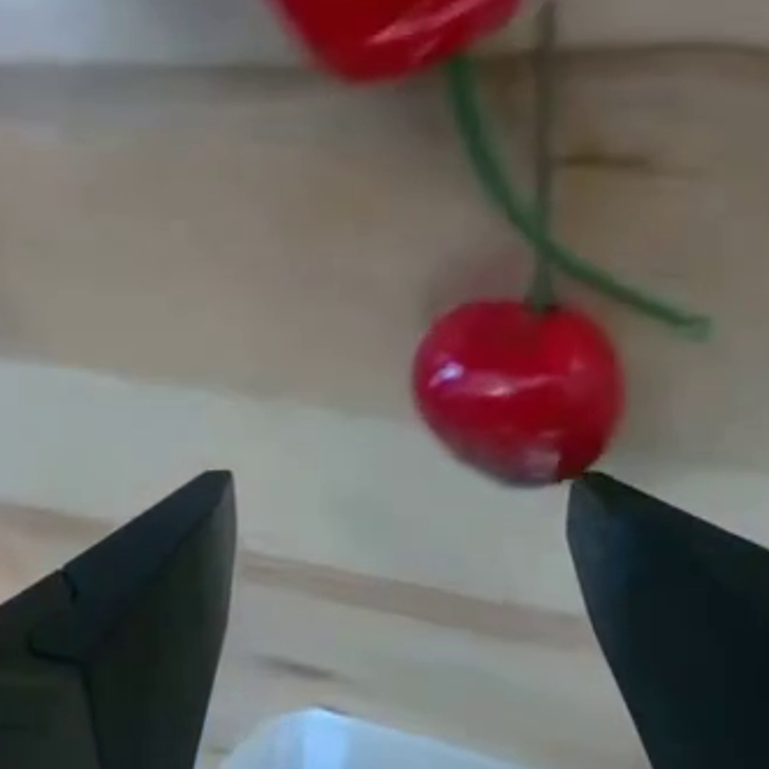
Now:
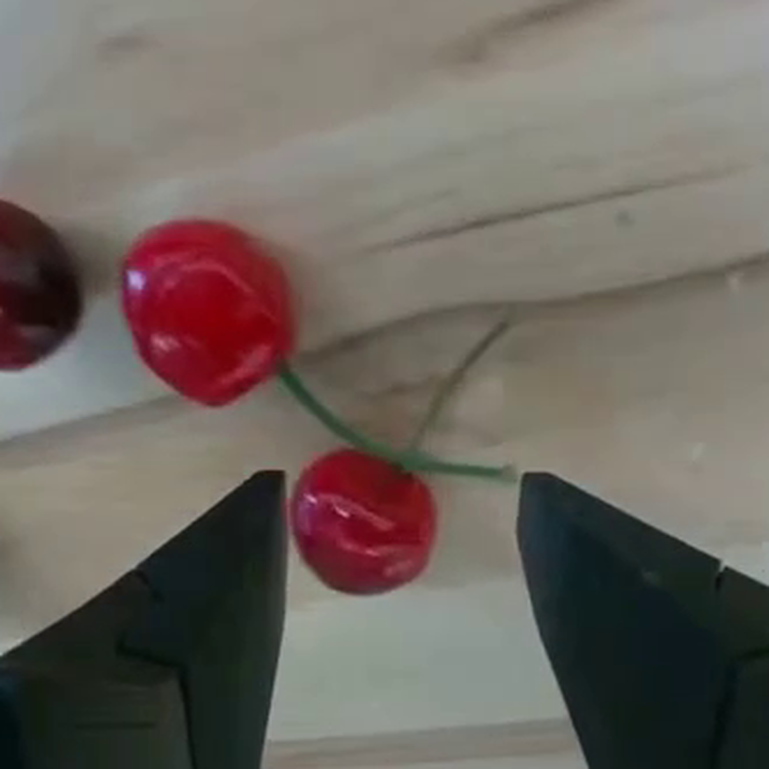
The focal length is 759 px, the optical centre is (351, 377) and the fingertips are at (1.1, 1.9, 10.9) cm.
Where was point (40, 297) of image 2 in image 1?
out of view
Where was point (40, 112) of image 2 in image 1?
out of view
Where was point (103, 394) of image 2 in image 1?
[143, 32]
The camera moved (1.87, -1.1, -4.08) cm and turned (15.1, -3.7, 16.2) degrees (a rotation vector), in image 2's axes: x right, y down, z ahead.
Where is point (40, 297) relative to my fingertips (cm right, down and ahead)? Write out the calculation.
Same point in image 1: out of view, so can't triangulate
Depth by eye ~ 10.5 cm
Right of the camera = (x - centre x) * depth / focal length = (40 - 351) * 10.5 / 759 = -4.3 cm
Down from the camera = (y - centre y) * depth / focal length = (297 - 377) * 10.5 / 759 = -1.1 cm
From the fingertips = (right, down, depth) - fingertips = (-4.3, -1.1, 10.5) - (1.1, 1.9, 10.9) = (-5.4, -3.0, -0.4) cm
Between the fingers? no
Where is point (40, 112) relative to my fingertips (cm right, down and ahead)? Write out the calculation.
Same point in image 1: out of view, so can't triangulate
Depth by eye ~ 11.1 cm
Right of the camera = (x - centre x) * depth / focal length = (40 - 351) * 11.1 / 759 = -4.5 cm
Down from the camera = (y - centre y) * depth / focal length = (112 - 377) * 11.1 / 759 = -3.9 cm
From the fingertips = (right, down, depth) - fingertips = (-4.5, -3.9, 11.1) - (1.1, 1.9, 10.9) = (-5.6, -5.8, 0.2) cm
Between the fingers? no
